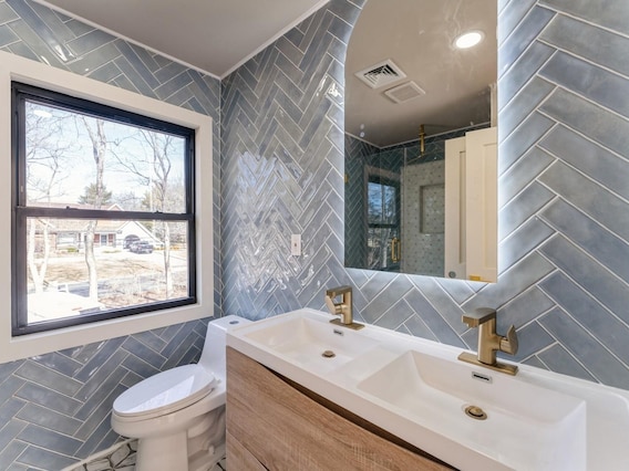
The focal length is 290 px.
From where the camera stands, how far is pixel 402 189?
3.78 ft

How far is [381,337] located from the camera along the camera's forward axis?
1.09 metres

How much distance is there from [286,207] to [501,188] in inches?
40.5

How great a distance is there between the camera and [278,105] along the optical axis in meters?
1.65

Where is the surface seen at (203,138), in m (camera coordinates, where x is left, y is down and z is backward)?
(0.77, -0.67, -2.00)

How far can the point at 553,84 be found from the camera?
796mm

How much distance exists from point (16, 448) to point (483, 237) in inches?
86.9

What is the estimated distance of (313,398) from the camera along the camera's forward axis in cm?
78

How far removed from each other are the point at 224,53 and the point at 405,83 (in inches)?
49.8

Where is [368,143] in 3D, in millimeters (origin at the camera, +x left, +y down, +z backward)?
(-241, -413, -1279)

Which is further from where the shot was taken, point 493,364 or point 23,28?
point 23,28

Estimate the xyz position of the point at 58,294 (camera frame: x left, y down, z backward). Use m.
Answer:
(1.36, 0.31, -1.54)

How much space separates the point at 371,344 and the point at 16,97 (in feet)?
6.61

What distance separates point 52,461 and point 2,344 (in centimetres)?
65

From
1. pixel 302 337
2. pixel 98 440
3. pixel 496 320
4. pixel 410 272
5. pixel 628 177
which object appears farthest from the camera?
pixel 98 440

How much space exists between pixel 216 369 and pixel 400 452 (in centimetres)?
140

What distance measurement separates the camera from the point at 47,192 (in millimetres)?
1512

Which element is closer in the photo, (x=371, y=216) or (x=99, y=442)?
(x=371, y=216)

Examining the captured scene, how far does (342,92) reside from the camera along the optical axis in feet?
4.39

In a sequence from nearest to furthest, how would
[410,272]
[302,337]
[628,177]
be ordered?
1. [628,177]
2. [410,272]
3. [302,337]

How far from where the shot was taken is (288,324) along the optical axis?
1.28 metres

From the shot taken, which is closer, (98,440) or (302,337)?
(302,337)

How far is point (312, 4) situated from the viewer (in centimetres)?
143
